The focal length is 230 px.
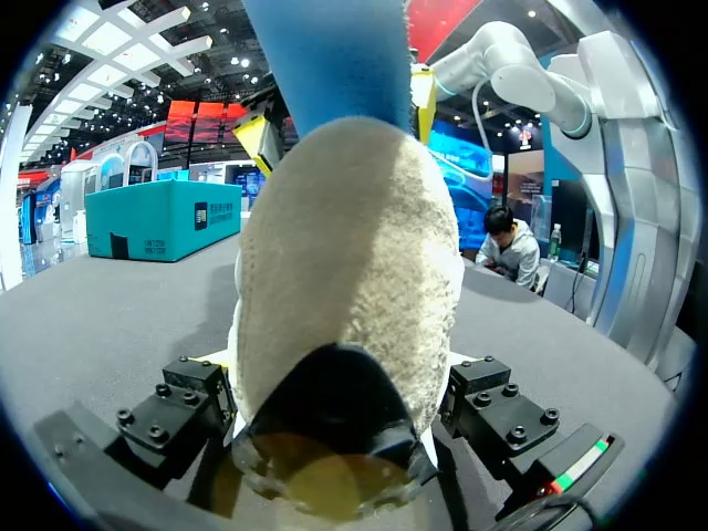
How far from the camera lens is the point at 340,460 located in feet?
0.14

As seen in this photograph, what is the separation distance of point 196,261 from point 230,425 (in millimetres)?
352

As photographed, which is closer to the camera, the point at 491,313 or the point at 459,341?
the point at 459,341

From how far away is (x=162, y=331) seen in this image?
14.6 centimetres

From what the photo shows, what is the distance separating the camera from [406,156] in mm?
55

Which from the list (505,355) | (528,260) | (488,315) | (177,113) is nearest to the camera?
(505,355)

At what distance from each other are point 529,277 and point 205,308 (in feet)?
5.62

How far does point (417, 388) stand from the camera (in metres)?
0.05

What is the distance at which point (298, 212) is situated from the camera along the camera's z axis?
0.05m

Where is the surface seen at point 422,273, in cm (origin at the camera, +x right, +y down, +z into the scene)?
(1.8, 0.2, 5.5)

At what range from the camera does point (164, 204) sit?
28.8 cm

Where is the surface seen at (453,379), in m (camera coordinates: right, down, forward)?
(0.036, 0.039, 0.067)

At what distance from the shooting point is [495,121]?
3.53 metres

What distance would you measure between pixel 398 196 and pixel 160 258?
420 millimetres

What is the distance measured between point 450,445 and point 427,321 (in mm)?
81

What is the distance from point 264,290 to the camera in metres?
0.05

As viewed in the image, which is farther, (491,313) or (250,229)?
(491,313)

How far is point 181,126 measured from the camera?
11.650 ft

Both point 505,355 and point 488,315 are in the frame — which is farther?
point 488,315

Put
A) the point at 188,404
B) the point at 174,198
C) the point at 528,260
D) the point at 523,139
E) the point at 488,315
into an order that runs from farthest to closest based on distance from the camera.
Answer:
the point at 523,139
the point at 528,260
the point at 174,198
the point at 488,315
the point at 188,404

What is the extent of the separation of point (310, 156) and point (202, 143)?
5.55 metres

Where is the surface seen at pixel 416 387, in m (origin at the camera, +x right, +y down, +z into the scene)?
(0.018, 0.031, 0.052)

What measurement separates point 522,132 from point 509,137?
343 mm
